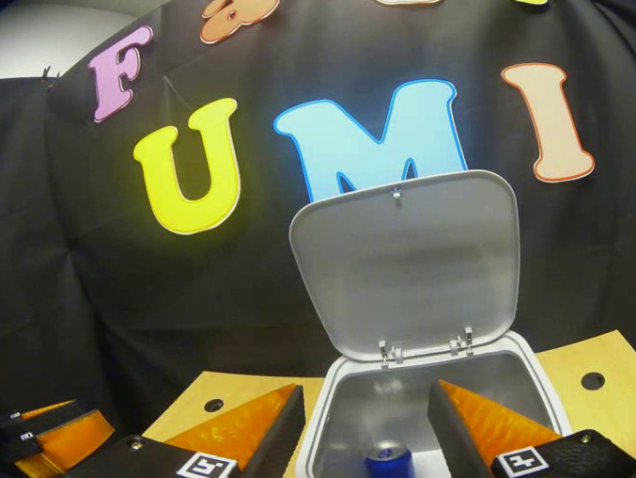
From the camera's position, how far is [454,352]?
0.264 m

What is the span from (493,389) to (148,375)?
38.86 inches

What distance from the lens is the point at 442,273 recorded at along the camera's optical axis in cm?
24.8

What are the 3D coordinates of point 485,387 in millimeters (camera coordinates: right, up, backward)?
(179, -185, -258)

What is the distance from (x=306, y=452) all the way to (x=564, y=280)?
0.607 meters

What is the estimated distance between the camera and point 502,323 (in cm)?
25.1

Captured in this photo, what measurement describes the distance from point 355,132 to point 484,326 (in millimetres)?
419

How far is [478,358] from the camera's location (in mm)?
252

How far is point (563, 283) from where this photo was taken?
0.475 m

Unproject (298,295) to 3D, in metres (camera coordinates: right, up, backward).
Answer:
(-0.043, -0.133, -0.623)

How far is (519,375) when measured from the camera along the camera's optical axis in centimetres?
21.8

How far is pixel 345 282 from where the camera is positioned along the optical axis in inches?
10.74

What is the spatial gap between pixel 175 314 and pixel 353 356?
61.3 centimetres

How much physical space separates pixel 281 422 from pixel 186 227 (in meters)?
0.620

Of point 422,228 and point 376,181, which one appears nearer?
point 422,228

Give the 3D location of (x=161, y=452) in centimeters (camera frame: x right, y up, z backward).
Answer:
(-5.6, -7.5, -6.3)

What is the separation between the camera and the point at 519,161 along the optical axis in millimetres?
454

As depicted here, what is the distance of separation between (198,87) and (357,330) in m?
0.660

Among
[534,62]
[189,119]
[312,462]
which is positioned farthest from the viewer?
[189,119]

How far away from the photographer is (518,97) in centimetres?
42.3

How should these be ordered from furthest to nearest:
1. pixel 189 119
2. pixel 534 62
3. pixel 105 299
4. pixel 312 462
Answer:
1. pixel 105 299
2. pixel 189 119
3. pixel 534 62
4. pixel 312 462

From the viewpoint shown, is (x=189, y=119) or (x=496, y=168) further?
(x=189, y=119)

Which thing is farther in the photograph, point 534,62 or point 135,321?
point 135,321
